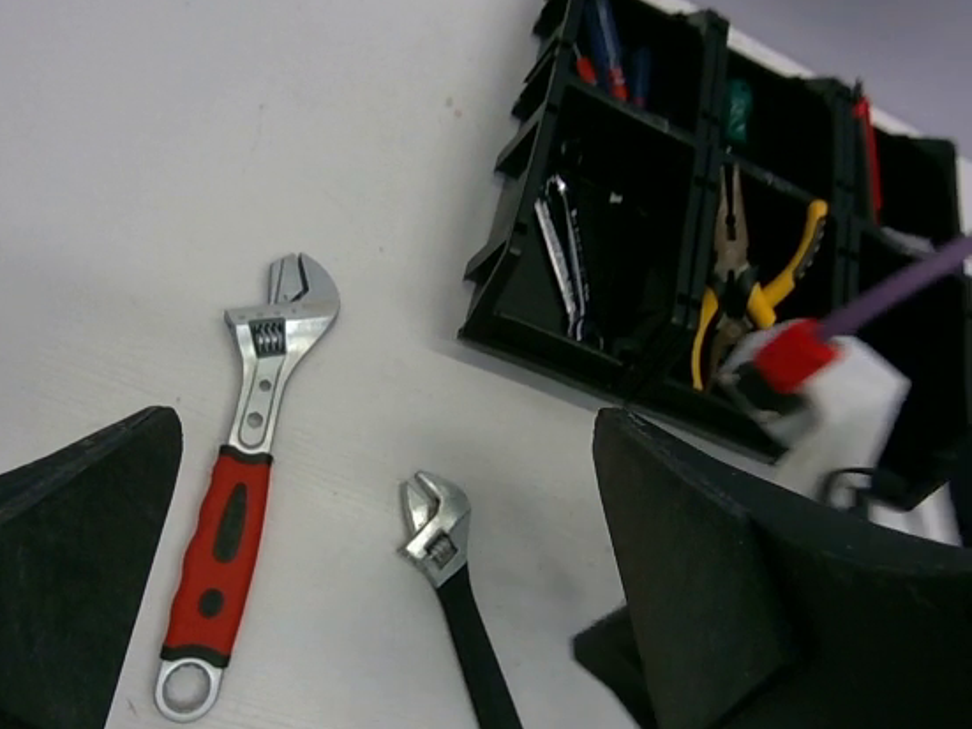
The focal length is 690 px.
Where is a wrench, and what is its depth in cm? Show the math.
Location: (276, 332)
Edges: (158, 708), (299, 255)
Size in pixels = √((299 - 158)² + (708 - 255)²) = 474 px
Actual size ≈ 25.1 cm
Depth = focal length × actual size / size in pixels = 690 × 25.1 / 474 = 36.5 cm
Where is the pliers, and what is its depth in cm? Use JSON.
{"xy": [734, 293], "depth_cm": 46.3}
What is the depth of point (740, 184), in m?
0.460
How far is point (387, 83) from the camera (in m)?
0.490
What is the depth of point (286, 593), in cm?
36.6
